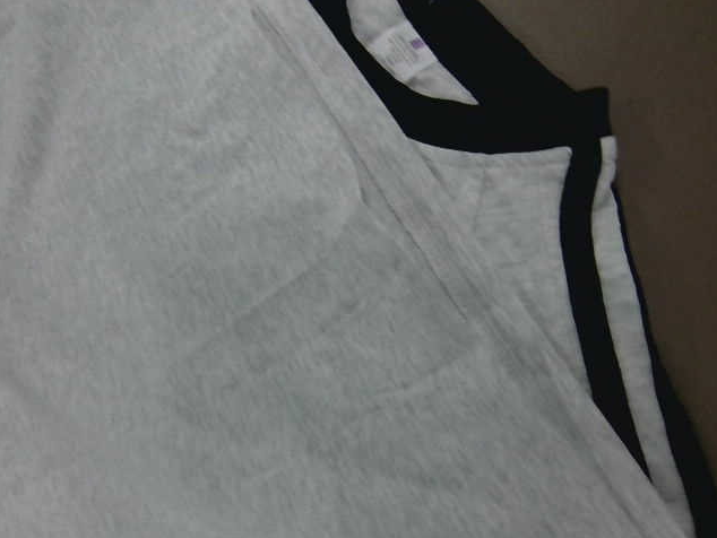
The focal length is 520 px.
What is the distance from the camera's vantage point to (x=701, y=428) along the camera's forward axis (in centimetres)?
18.2

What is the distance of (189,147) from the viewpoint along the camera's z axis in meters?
0.260

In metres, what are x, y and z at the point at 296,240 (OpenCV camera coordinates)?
(-0.028, -0.013, 0.236)

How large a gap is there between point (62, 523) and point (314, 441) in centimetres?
13.1

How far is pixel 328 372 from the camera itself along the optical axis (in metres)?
0.222

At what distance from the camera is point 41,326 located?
265mm

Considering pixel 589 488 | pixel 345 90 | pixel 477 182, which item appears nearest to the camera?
pixel 589 488

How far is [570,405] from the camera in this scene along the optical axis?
192 millimetres

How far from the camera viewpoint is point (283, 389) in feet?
0.741

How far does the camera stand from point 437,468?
0.202m

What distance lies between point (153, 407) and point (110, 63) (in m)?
0.183

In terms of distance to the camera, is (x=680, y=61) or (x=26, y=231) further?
(x=26, y=231)

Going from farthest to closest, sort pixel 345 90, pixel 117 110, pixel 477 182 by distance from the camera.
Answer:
pixel 117 110, pixel 345 90, pixel 477 182

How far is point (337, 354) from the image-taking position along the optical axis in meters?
0.222

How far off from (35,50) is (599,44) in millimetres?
296

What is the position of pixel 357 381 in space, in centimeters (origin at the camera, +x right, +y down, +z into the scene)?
(0.0, 4.7, 21.8)

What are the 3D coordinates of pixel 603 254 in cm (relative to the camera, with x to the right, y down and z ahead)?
(9.2, -0.5, 19.7)

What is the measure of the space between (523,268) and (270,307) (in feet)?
0.358

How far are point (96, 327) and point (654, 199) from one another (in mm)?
254

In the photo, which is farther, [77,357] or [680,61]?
[77,357]

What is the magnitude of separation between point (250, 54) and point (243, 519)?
8.44 inches

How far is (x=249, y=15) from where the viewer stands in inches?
10.30
